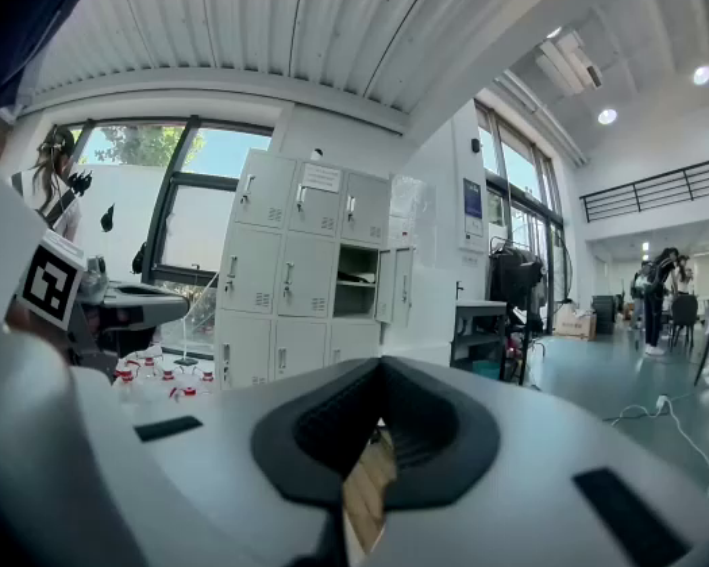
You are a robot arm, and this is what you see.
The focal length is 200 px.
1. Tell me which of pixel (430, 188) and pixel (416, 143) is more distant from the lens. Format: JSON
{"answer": "pixel (416, 143)"}
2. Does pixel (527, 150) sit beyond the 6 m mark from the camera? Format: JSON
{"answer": false}
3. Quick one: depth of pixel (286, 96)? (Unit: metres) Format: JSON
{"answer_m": 1.34}
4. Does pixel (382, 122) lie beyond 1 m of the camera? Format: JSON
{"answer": true}
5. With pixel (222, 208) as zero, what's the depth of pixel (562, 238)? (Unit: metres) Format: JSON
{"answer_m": 1.63}
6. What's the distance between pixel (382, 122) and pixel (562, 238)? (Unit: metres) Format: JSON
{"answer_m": 4.90}
